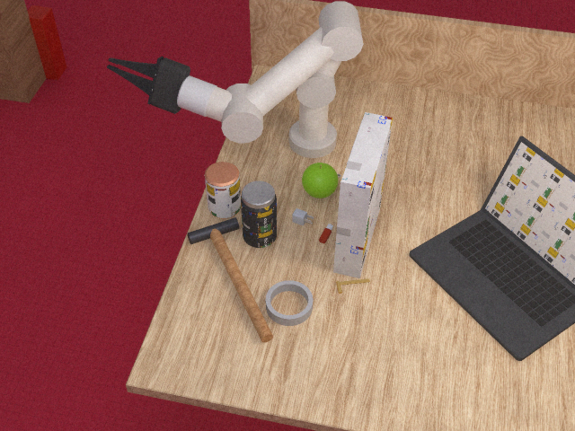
Q: Looking at this photo, what's the depth of the hammer @ (234, 271)? In meters, please.
A: Approximately 1.56 metres.
Q: how far away is the can @ (223, 189) from the hammer @ (234, 271)
In meters, please.
A: Around 0.18 metres.
Q: How far off is the point at (526, 241) from whoever took this picture? In meters, please.
A: The camera is 1.62 metres from the point at (526, 241).
Q: From the camera, how far is the charger @ (301, 217)? In meters, please.
A: It's roughly 1.66 metres from the lens.
